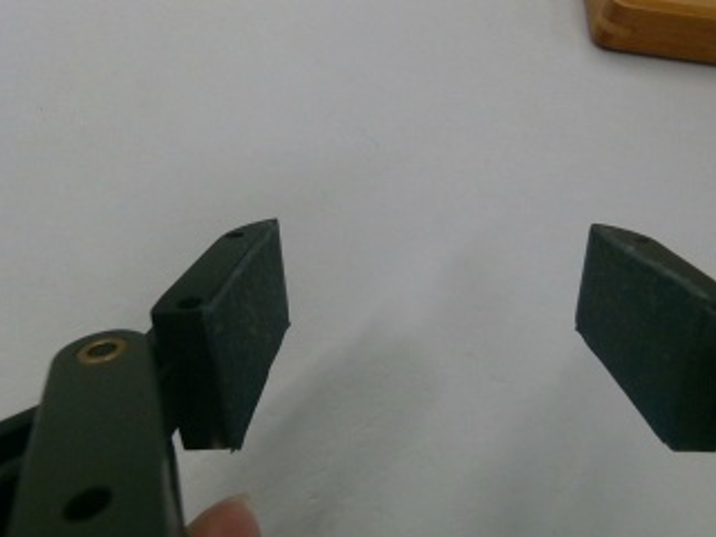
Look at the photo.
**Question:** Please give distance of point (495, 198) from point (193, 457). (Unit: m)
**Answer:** About 0.12 m apart.

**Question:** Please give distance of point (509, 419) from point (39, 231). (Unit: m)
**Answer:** About 0.15 m apart.

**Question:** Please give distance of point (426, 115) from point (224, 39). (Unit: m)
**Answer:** About 0.09 m apart.

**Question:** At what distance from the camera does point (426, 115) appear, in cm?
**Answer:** The depth is 19 cm.

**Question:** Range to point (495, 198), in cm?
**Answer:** The depth is 17 cm.

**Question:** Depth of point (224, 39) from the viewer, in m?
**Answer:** Roughly 0.21 m.

